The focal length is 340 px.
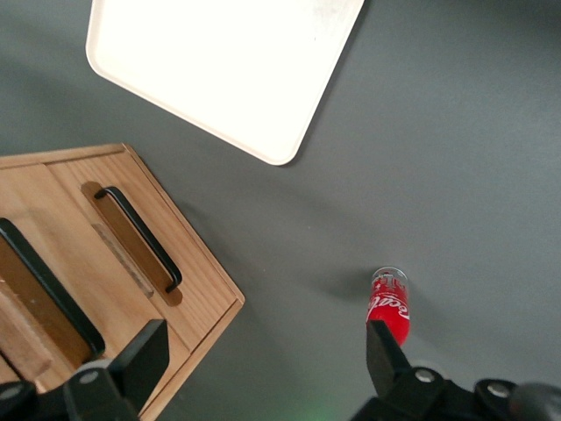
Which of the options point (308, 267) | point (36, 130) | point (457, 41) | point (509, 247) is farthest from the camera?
point (36, 130)

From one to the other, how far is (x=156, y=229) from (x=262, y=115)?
237 millimetres

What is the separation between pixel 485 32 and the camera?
0.39 metres

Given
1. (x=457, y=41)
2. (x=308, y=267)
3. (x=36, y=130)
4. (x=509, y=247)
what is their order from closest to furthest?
1. (x=457, y=41)
2. (x=509, y=247)
3. (x=308, y=267)
4. (x=36, y=130)

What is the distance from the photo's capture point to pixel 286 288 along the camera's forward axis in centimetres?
57.4

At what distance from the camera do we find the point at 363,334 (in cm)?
55.8

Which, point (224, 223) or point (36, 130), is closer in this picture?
point (224, 223)

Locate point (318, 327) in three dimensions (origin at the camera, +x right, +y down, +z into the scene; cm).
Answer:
(5.8, 20.1, 57.9)

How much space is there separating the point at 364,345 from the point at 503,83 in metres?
0.43

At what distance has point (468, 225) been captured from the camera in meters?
0.46

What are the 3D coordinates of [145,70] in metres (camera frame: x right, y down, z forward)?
(-0.217, -0.220, 0.525)

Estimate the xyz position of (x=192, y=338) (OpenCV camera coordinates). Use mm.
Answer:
(-126, 174, 461)

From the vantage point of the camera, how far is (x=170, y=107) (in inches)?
20.87

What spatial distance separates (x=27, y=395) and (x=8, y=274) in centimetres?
29.7

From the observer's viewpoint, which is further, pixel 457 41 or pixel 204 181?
pixel 204 181

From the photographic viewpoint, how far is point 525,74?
39.2 cm

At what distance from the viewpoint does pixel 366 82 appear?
44.3 centimetres

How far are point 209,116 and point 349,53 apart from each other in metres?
0.22

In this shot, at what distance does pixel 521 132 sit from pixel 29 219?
23.03 inches

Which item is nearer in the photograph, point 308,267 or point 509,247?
point 509,247

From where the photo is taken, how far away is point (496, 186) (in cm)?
43.5

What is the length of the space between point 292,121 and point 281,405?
1.770 ft

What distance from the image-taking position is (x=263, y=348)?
0.63m
